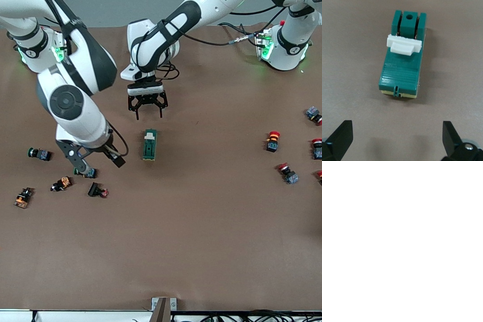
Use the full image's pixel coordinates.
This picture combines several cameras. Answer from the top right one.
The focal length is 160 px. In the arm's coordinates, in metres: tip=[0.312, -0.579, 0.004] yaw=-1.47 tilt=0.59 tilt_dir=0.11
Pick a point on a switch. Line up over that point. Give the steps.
Switch: at (401, 63)
Spot straight below the gripper: (398, 131)
Error right in the image ≈ 0.005 m
Error up in the image ≈ 0.071 m
Image right, in the arm's axes = (cos(yaw), sin(yaw)) = (cos(-1.47), sin(-1.47)) = (0.101, -0.995)
Image up, in the arm's axes = (-sin(yaw), cos(yaw)) = (0.995, 0.101)
Move = error right × image right + error up × image up = 0.005 × (0.101, -0.995) + 0.071 × (0.995, 0.101) = (0.071, 0.002) m
Target = tip + move = (0.312, -0.579) + (0.071, 0.002) = (0.383, -0.577) m
Distance to move = √(0.071² + 0.002²) = 0.071 m
Lined up before the move (within 0.02 m)? 0.071 ≥ 0.02, so no
